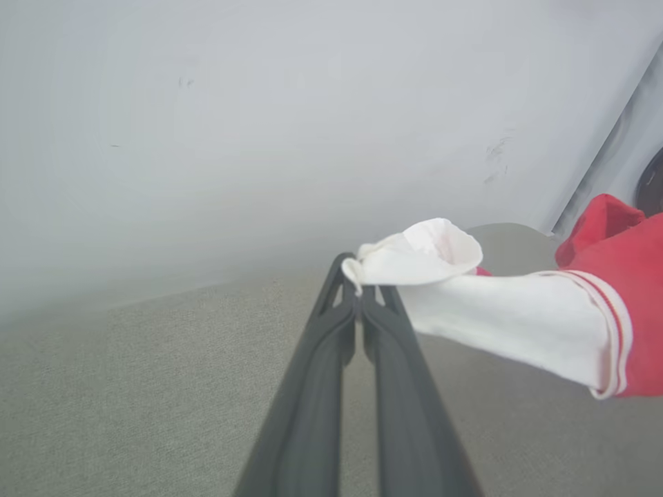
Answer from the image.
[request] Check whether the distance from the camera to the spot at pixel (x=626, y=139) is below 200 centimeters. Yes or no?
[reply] yes
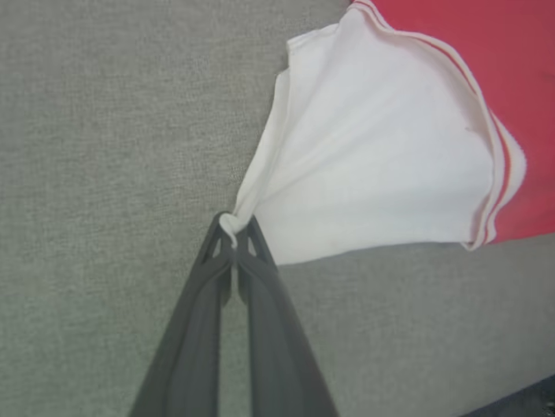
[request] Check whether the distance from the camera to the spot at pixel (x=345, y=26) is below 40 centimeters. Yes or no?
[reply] yes
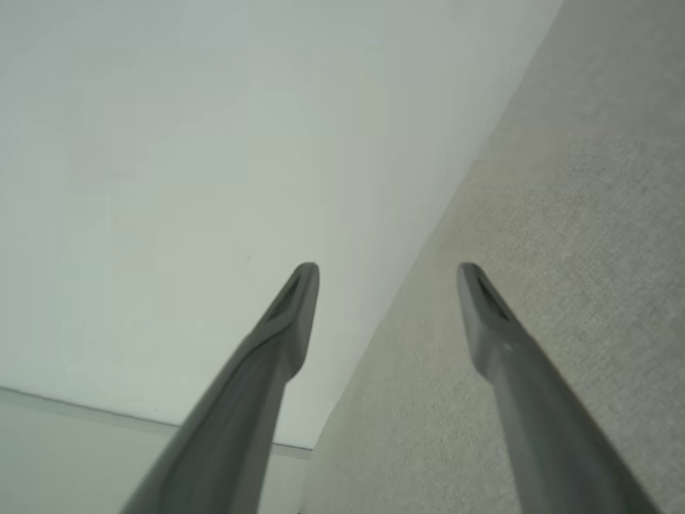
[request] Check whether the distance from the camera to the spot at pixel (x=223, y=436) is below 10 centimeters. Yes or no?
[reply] yes
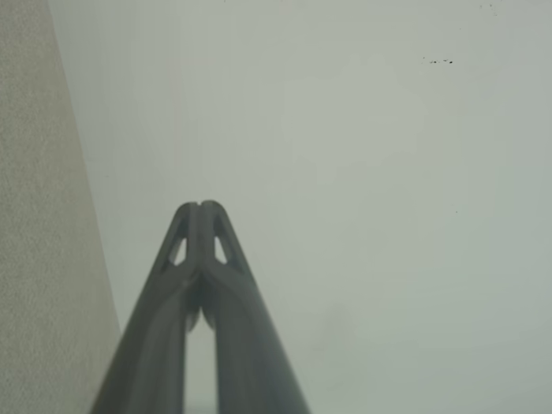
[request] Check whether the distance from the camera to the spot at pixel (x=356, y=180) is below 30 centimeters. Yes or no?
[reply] no
